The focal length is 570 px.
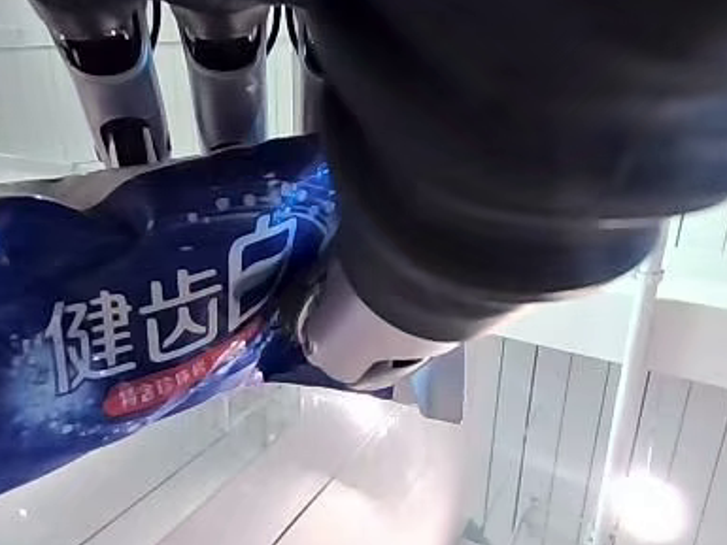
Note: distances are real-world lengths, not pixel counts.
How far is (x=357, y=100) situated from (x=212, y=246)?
0.049 metres

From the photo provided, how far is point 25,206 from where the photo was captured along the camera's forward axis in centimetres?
8.0

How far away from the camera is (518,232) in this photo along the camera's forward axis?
0.224 feet

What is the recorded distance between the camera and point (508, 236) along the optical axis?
69 mm

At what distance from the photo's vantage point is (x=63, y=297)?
0.281ft

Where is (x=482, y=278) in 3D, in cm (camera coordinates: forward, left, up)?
(7.4, -1.5, -0.1)

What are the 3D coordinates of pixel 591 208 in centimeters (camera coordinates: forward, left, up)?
(6.4, -2.4, 0.7)

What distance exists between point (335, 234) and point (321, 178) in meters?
0.015

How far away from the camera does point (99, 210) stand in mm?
89

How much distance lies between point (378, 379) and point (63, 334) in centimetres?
6.5

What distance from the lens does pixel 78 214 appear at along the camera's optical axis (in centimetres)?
8.7

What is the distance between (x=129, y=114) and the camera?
113mm

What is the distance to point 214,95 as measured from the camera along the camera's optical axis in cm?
12.8

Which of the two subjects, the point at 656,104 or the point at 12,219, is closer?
the point at 656,104

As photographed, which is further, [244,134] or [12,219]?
[244,134]

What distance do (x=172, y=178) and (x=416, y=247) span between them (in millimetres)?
47

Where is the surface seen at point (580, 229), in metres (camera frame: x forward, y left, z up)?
(0.067, -0.024, 0.005)

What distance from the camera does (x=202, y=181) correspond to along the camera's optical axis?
0.323 feet

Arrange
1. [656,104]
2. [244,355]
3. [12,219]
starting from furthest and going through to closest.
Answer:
[244,355] > [12,219] > [656,104]

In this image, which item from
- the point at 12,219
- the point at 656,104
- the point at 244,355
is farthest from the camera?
the point at 244,355

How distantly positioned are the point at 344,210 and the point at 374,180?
11mm

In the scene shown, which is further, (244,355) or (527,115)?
(244,355)
